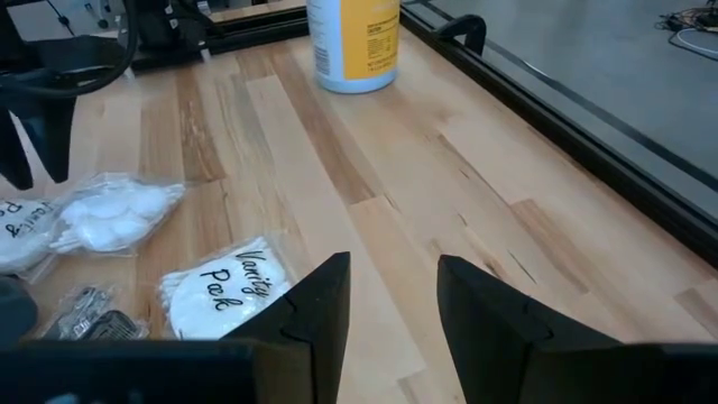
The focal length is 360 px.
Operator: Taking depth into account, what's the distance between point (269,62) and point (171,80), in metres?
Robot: ~0.137 metres
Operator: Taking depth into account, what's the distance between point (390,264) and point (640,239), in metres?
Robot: ~0.199 metres
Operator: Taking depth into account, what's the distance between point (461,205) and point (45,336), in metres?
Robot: ~0.324 metres
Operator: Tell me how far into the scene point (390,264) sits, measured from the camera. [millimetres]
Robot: Roughly 281 millimetres from the viewpoint.
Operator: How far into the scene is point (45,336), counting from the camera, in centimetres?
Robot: About 24.7 centimetres from the camera.
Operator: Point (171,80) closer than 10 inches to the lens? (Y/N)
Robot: N
